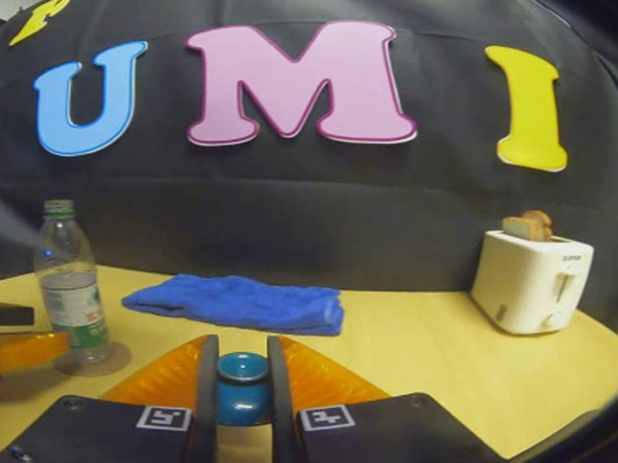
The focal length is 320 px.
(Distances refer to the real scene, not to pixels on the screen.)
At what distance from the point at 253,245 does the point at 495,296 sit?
433mm

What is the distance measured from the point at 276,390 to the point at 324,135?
474mm

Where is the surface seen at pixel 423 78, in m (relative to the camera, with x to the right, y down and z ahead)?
(0.224, -0.305, 0.460)

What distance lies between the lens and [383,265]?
545 millimetres

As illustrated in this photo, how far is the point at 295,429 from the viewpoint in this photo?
6.9 centimetres

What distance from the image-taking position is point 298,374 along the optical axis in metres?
0.105

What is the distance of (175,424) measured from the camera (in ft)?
0.191

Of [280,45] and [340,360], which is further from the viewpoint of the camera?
[280,45]

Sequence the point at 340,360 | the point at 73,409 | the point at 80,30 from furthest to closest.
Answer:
the point at 80,30 → the point at 340,360 → the point at 73,409

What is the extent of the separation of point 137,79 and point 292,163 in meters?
0.408

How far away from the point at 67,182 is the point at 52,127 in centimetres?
17.7

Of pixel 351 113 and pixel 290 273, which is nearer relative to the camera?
pixel 351 113

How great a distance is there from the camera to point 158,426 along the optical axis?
0.056 m

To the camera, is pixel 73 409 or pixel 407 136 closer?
pixel 73 409

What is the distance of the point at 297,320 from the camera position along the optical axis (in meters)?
0.399

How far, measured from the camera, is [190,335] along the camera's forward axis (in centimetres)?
37.4

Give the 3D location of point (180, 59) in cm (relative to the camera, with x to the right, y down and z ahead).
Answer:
(-24.2, -40.7, 49.6)

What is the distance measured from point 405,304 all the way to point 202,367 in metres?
0.459

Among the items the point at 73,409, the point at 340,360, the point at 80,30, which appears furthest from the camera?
the point at 80,30

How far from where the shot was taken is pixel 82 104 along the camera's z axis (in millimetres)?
498

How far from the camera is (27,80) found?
0.471m

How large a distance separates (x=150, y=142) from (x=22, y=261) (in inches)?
23.09

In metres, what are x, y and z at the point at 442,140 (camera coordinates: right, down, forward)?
(0.242, -0.174, 0.478)
